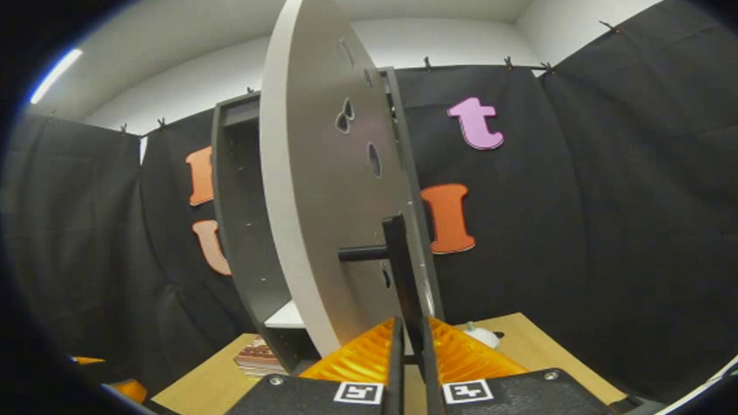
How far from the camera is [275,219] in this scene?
11.4 centimetres

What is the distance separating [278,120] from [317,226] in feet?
0.202

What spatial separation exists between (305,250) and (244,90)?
3.687ft

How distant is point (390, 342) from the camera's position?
108 mm

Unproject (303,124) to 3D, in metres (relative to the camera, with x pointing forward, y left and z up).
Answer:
(0.127, 0.035, 0.049)

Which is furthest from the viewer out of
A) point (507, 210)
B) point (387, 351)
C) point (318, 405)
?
point (507, 210)

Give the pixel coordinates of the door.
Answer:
(323, 180)

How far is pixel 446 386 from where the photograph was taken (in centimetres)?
6.1

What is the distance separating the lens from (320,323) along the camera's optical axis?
11.3 centimetres

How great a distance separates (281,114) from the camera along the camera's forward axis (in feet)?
0.367

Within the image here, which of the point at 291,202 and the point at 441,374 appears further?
the point at 291,202

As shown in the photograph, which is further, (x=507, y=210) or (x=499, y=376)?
(x=507, y=210)

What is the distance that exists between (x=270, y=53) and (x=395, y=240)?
0.465 feet

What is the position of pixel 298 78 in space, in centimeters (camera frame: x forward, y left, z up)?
(12.5, 4.2, 8.2)

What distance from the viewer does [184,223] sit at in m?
0.841

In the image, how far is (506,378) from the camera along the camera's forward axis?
0.058 m

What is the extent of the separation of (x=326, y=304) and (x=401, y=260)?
0.044 metres

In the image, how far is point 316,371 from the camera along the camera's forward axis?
0.083m
